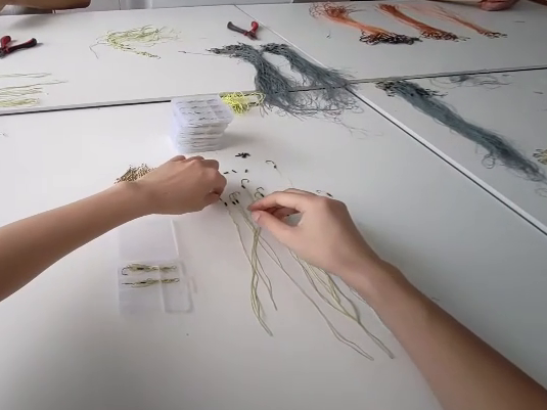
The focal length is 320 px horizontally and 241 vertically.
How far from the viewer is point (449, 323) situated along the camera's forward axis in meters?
0.326

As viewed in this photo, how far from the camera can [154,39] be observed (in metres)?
0.677

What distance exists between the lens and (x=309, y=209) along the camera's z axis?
1.089ft

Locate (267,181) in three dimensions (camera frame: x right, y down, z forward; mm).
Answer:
(-9, -43, 468)

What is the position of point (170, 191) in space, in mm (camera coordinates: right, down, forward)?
(-95, -16, 299)

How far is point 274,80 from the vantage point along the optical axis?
2.119 feet

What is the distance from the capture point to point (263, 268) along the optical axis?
37.5 centimetres

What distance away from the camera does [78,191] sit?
0.414 metres

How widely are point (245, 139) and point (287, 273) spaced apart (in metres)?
0.275

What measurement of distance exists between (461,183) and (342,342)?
0.357 metres

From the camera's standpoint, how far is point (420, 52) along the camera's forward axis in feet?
2.862

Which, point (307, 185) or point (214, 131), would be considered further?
point (307, 185)

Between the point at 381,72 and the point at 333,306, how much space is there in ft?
2.126

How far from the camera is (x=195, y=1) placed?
926 mm

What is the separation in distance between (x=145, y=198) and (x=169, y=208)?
0.094 ft

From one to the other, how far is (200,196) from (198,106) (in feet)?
0.578

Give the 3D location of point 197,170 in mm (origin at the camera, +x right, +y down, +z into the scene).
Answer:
(-75, -47, 331)

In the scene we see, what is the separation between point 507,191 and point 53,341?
61.3 centimetres

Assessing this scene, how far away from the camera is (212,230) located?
1.264ft
